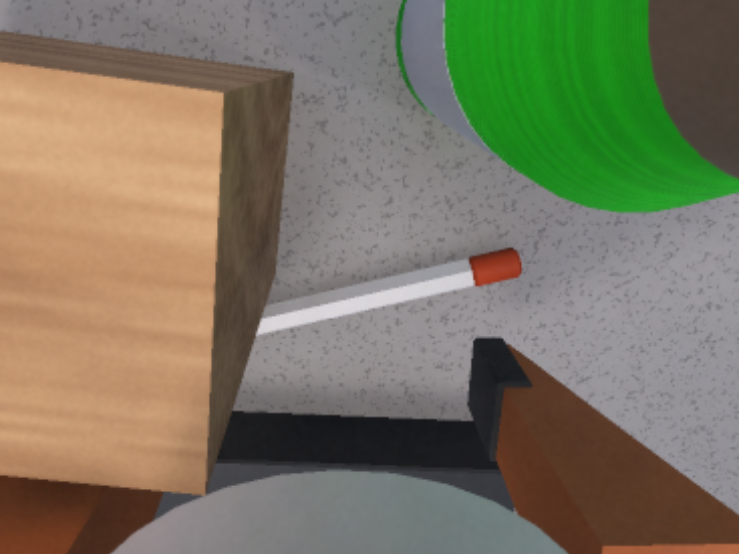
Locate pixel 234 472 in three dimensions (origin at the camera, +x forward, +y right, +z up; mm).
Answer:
(153, -39, -57)

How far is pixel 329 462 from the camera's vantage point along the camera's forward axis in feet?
0.508

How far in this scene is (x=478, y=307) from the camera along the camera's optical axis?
0.163 meters

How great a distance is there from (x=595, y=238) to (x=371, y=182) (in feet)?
0.220

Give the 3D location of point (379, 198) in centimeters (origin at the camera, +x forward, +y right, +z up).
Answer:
(14.8, 0.3, 2.2)

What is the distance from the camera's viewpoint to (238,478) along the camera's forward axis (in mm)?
154

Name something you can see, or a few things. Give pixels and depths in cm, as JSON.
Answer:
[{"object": "pencil", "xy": [393, 291], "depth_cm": 15.1}, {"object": "block", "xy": [45, 252], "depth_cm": 6.2}, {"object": "bottle", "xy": [713, 39], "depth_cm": 3.2}]

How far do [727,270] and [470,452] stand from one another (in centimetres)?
9.4

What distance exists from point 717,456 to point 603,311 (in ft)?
0.245

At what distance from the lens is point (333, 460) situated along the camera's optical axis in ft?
0.511

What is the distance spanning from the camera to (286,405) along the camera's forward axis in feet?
0.571

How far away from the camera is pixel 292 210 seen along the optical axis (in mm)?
149

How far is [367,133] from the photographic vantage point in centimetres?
14.2

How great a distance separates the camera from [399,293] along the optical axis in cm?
15.1
